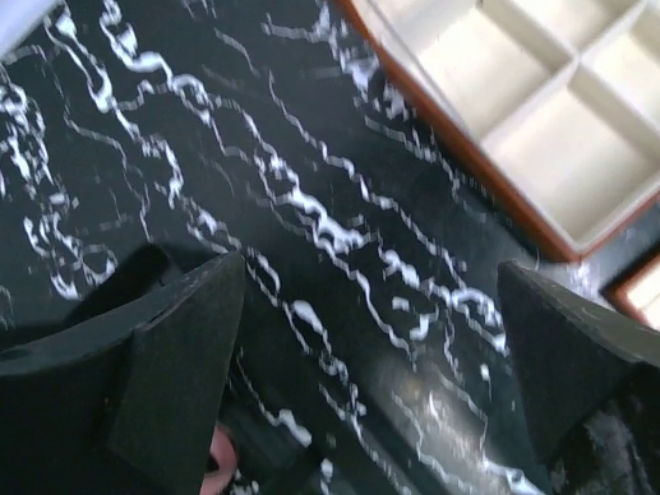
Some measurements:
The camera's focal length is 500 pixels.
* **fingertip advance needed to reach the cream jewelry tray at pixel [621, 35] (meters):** 0.203
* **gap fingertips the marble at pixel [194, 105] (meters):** 0.284
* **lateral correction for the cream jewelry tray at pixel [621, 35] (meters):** right 0.152
